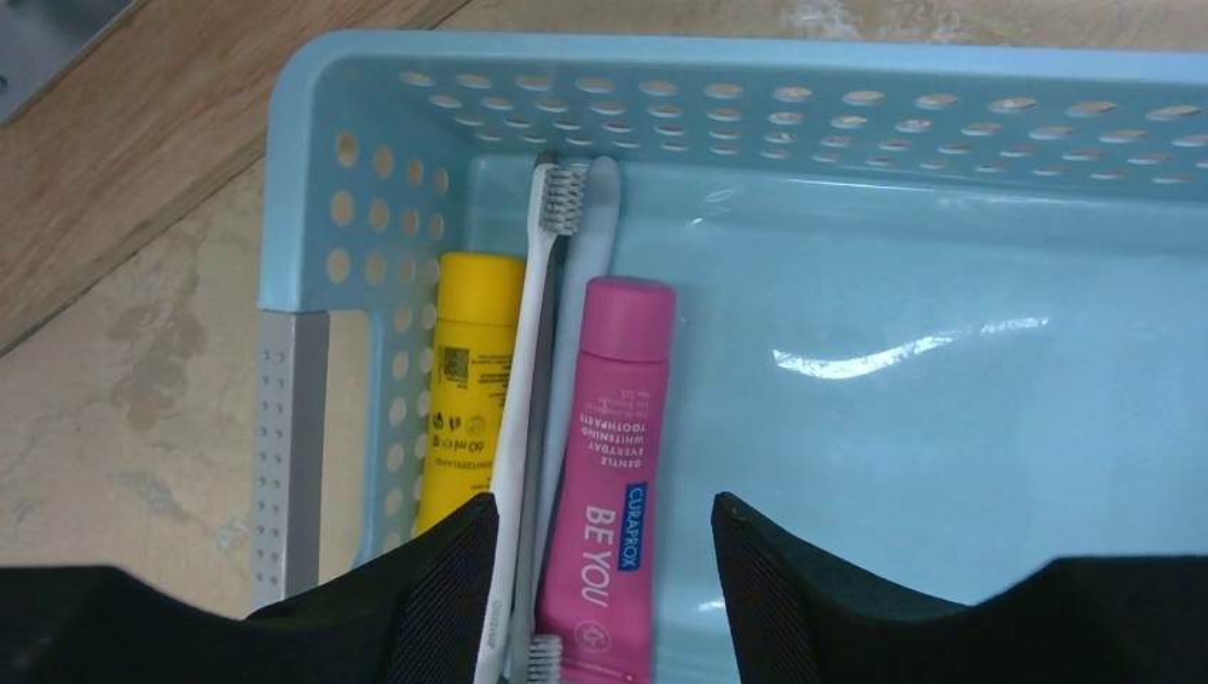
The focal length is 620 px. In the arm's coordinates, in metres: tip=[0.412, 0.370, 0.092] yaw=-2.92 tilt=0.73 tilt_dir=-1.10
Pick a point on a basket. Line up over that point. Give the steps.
Basket: at (916, 213)
Where the gripper would land: (638, 461)
Offset right in the image ≈ 0.085 m
Offset up in the image ≈ 0.076 m
Image right, in the arm's axes = (cos(yaw), sin(yaw)) = (cos(-2.92), sin(-2.92)) = (-0.976, -0.220)
Image up, in the arm's axes = (-sin(yaw), cos(yaw)) = (0.220, -0.976)
Move = offset right × image right + offset up × image up = 0.085 × (-0.976, -0.220) + 0.076 × (0.220, -0.976) = (-0.066, -0.093) m
Goal = tip + move = (0.412, 0.370) + (-0.066, -0.093) = (0.346, 0.277) m
Length of the move = √((-0.066)² + (-0.093)²) = 0.114 m
Lined up to begin with (within 0.02 m)? 0.114 ≥ 0.02, so no
